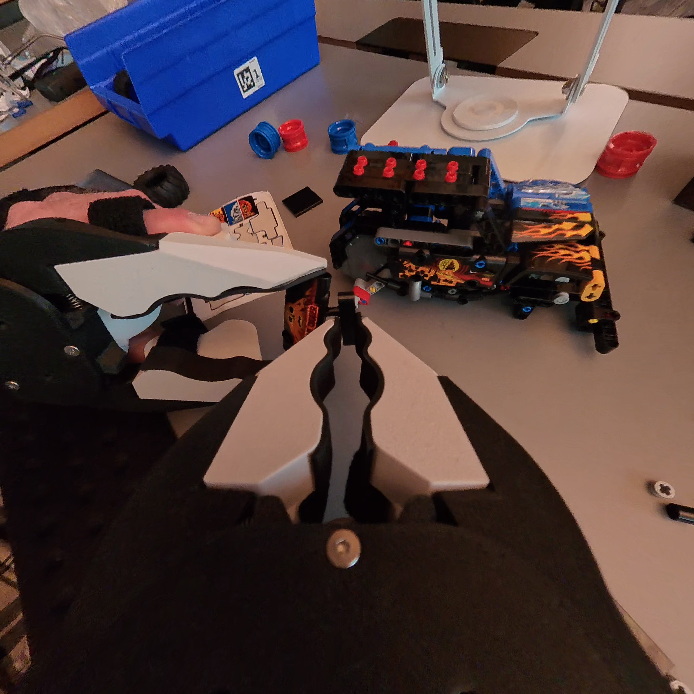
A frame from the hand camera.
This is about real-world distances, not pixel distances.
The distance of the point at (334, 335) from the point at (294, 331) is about 4.0 cm.
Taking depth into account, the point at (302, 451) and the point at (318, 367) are 3.3 cm apart.
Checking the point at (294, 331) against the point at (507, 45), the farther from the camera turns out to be the point at (507, 45).
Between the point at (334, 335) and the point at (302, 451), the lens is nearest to the point at (302, 451).
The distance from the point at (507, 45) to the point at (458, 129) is 20.8 cm.
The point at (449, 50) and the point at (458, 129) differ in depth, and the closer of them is the point at (458, 129).
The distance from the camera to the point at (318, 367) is 9.8 cm.
